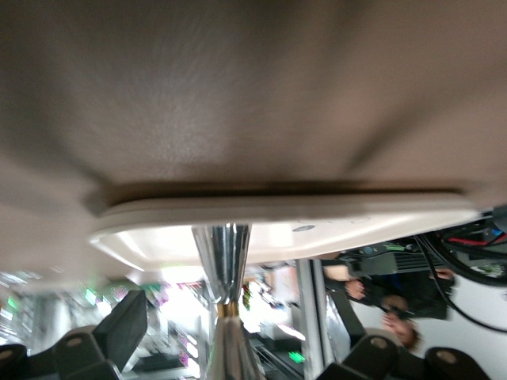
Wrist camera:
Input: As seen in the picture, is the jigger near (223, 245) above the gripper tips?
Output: yes
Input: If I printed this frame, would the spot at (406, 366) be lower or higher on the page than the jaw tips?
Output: lower
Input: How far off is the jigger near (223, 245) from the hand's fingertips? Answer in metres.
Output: 0.037
